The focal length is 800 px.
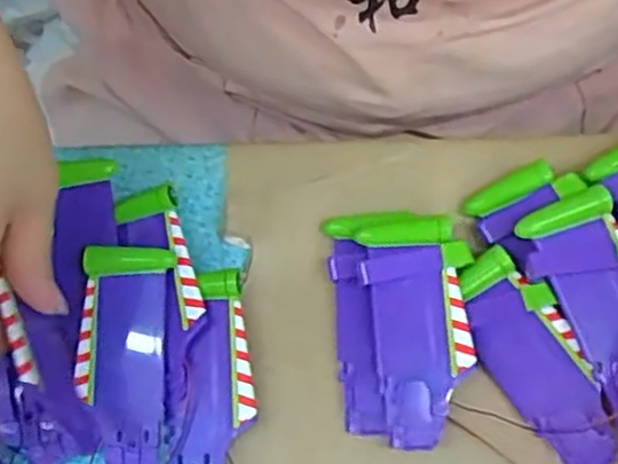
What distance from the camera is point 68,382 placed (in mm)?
315

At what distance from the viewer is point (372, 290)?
0.325 meters

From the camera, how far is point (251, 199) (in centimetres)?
35.1

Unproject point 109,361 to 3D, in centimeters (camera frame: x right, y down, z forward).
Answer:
(-8.2, 5.3, 32.0)

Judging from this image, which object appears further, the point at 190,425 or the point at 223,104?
the point at 223,104

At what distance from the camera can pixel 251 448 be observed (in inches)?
12.31

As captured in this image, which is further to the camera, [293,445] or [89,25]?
[89,25]

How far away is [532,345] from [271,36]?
0.176 meters

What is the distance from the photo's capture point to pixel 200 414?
0.319 m

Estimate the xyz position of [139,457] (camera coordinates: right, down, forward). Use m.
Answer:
(-0.068, 0.090, 0.313)

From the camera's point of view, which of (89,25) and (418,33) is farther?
(89,25)

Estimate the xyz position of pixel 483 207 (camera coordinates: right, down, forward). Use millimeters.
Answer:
(74, -10, 346)

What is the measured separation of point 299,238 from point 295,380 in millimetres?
61

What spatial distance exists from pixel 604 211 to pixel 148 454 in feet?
0.678

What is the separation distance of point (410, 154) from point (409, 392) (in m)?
0.109

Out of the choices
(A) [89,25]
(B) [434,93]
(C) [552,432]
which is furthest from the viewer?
(A) [89,25]

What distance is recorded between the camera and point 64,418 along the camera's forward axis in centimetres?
31.4

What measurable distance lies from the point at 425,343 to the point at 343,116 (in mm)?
127

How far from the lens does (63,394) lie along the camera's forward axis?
0.313m

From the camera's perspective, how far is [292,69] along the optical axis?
0.369 meters

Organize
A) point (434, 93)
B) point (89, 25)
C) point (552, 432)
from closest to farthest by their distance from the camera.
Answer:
point (552, 432), point (434, 93), point (89, 25)

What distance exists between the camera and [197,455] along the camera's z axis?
316 mm

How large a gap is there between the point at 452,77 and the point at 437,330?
11.5cm
